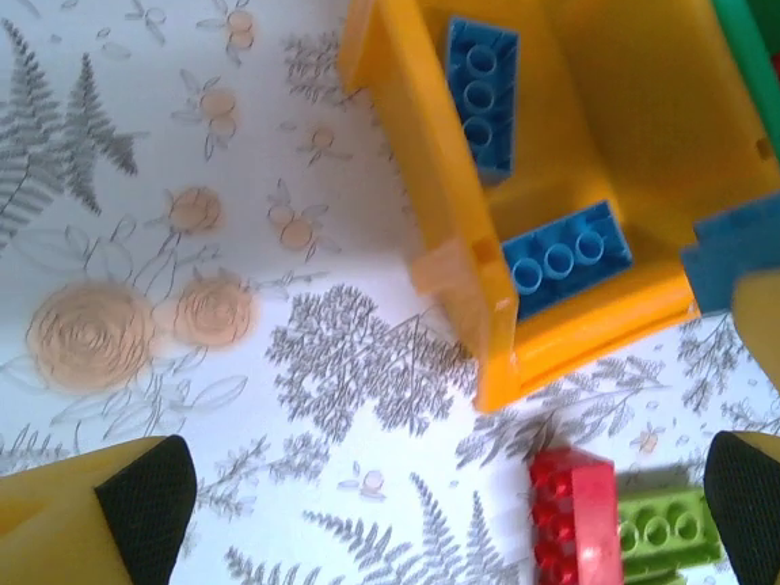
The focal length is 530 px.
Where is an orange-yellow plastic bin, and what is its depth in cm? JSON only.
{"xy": [638, 116], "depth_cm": 22.6}
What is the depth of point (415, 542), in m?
0.210
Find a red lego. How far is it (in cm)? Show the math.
Location: (577, 550)
Edge pixels: (535, 523), (617, 517)
Apparent size = sqrt((617 - 535)**2 + (523 - 517)**2) = 82 px
Physical size ~ 3.3 cm
Depth = focal length * physical size / apparent size = 530 * 3.3 / 82 = 21.3 cm
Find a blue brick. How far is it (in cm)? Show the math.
Location: (571, 254)
Edge pixels: (547, 224), (577, 292)
Apparent size = sqrt((577 - 547)**2 + (292 - 224)**2) = 74 px
Physical size ~ 3.0 cm
Depth = focal length * physical size / apparent size = 530 * 3.0 / 74 = 21.5 cm
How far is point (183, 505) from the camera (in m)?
0.091
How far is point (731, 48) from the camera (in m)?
0.188
